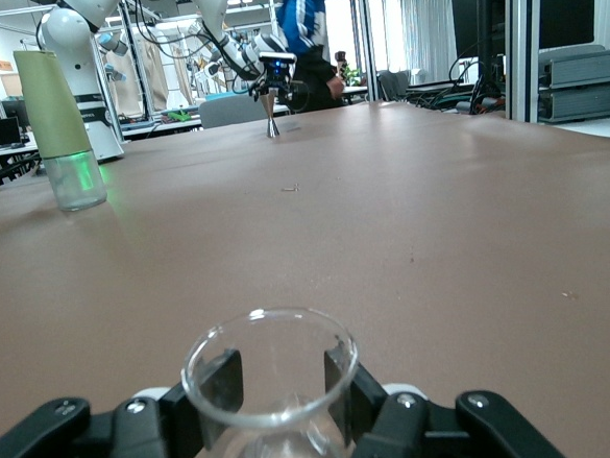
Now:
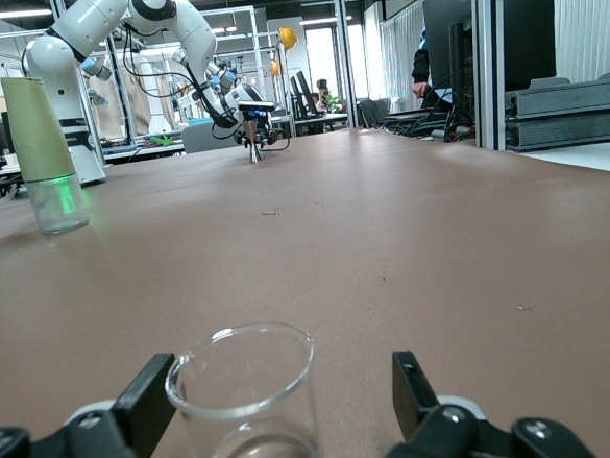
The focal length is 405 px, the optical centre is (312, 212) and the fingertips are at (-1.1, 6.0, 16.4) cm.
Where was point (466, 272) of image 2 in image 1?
[502, 254]
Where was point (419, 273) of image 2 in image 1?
[450, 255]
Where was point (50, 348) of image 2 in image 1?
[69, 329]
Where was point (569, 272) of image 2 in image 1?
out of view
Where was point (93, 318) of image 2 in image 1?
[111, 298]
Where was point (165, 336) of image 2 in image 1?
[183, 319]
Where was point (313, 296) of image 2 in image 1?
[336, 279]
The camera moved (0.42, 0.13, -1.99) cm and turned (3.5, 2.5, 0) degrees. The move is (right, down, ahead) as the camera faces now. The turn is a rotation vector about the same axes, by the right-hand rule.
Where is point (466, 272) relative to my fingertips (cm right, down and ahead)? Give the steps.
In image 1: (502, 254)
Lens distortion: small
With the camera's turn undone = (502, 254) rotated by (-3.5, -2.5, 0) degrees = (482, 278)
Shift in x = 482 - 466 = 16 px
Pixels from centre = 482 - 312 = 170 px
Depth = (focal length * move right - pixels from centre * move ahead) / shift = (405 * 0.42 - 170 * (-1.99)) / 16 = (170.1 - (-338.3)) / 16 = 508.4 / 16 = 31.8 cm
Right of the camera = (x - centre x) * depth / focal length = (466 - 312) * 31.8 / 405 = 12.1 cm
Down from the camera = (y - centre y) * depth / focal length = (272 - 212) * 31.8 / 405 = 4.7 cm
From the fingertips = (right, down, depth) - fingertips = (12.1, 4.7, 31.8) - (-1.1, 6.0, 16.4) = (13.2, -1.3, 15.4) cm
Would closing now pinch that exact spot? no
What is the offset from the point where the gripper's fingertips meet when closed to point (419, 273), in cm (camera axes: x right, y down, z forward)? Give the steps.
In image 1: (450, 255)
Lens distortion: small
With the camera's turn undone = (450, 255) rotated by (-3.5, -2.5, 0) degrees = (432, 279)
Shift in x = 432 - 419 = 13 px
Pixels from centre = 432 - 312 = 120 px
Depth = (focal length * move right - pixels from centre * move ahead) / shift = (405 * 0.42 - 120 * (-1.99)) / 13 = (170.1 - (-238.8)) / 13 = 408.9 / 13 = 31.5 cm
Right of the camera = (x - centre x) * depth / focal length = (419 - 312) * 31.5 / 405 = 8.3 cm
Down from the camera = (y - centre y) * depth / focal length = (273 - 212) * 31.5 / 405 = 4.7 cm
From the fingertips = (right, down, depth) - fingertips = (8.3, 4.7, 31.5) - (-1.1, 6.0, 16.4) = (9.4, -1.3, 15.1) cm
Would closing now pinch that exact spot? no
